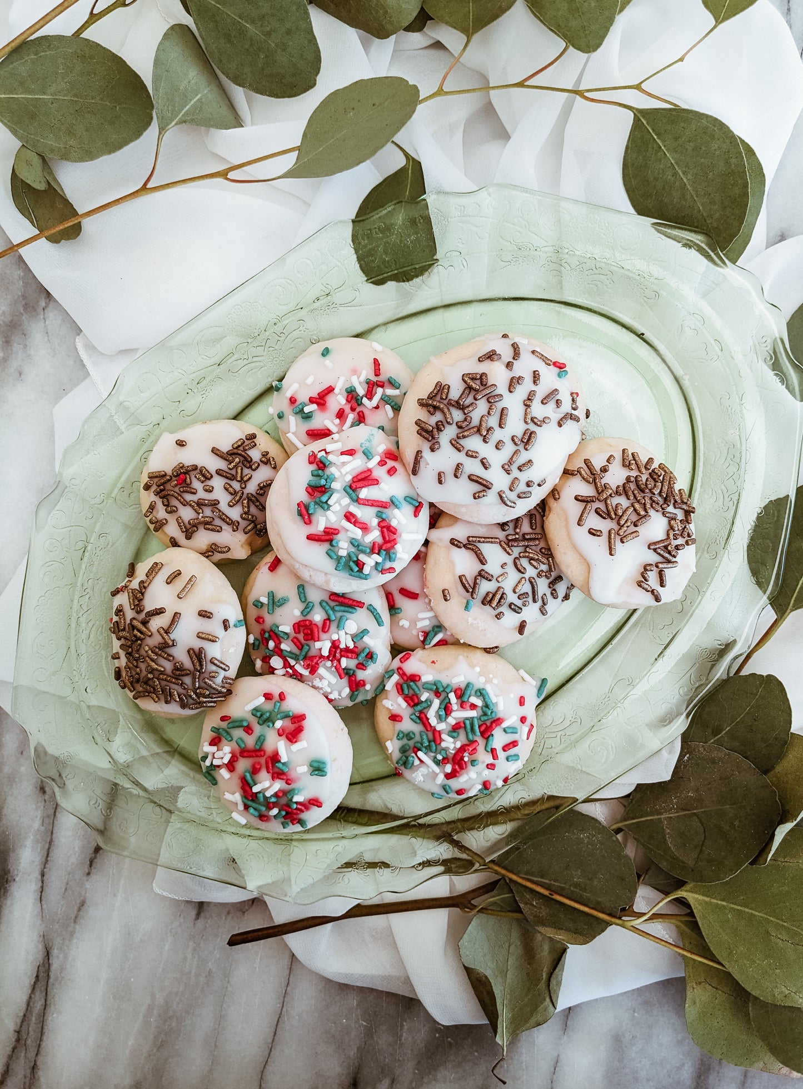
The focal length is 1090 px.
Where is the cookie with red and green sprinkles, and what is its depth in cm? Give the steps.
Pixel: (347, 511)
Edge pixels: (327, 589), (366, 428)
Apparent size = sqrt((366 - 327)**2 + (589 - 428)**2) = 166 px
True size ~ 5.8 cm
Distance = focal length * true size / apparent size = 1090 * 5.8 / 166 = 38.1 cm
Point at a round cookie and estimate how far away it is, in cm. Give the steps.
Pixel: (490, 427)
Edge pixels: (429, 499), (552, 353)
Apparent size = sqrt((552 - 429)**2 + (499 - 353)**2) = 191 px
True size ~ 6.6 cm
Distance = focal length * true size / apparent size = 1090 * 6.6 / 191 = 37.7 cm
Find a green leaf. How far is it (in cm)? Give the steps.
Pixel: (704, 813)
Edge pixels: (632, 836), (774, 792)
Apparent size = sqrt((774 - 632)**2 + (836 - 792)**2) = 149 px
True size ~ 5.7 cm
Distance = focal length * true size / apparent size = 1090 * 5.7 / 149 = 41.7 cm
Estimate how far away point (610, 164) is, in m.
0.423
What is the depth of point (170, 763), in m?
0.426
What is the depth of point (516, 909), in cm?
42.5
